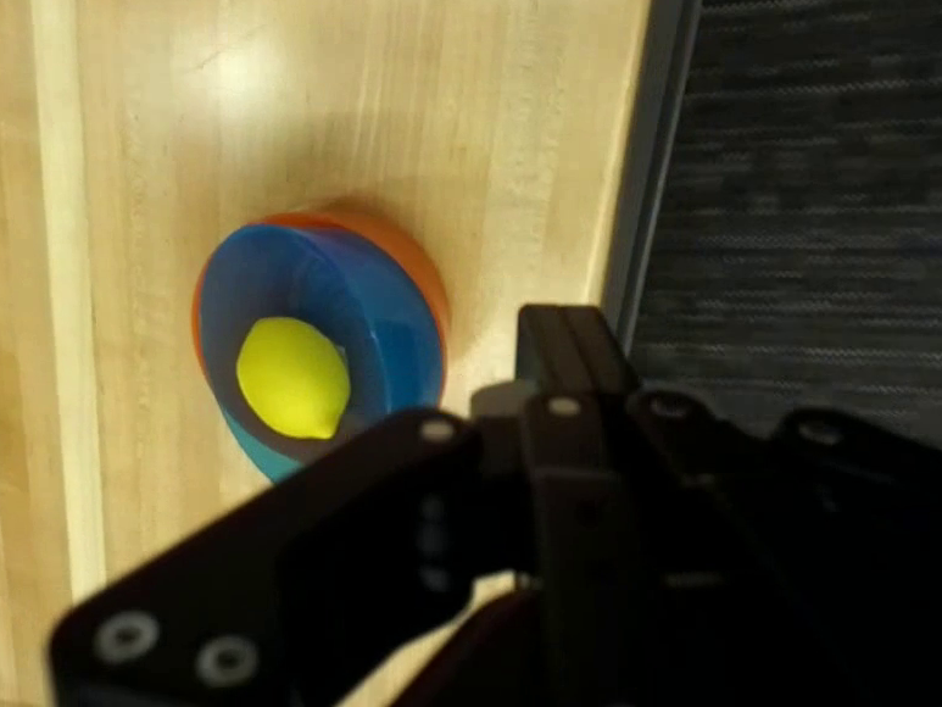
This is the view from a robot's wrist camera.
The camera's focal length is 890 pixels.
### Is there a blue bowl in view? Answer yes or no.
yes

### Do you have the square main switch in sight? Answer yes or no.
no

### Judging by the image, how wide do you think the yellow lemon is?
~5.3 centimeters

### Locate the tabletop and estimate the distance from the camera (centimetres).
417,49, 37.5 centimeters

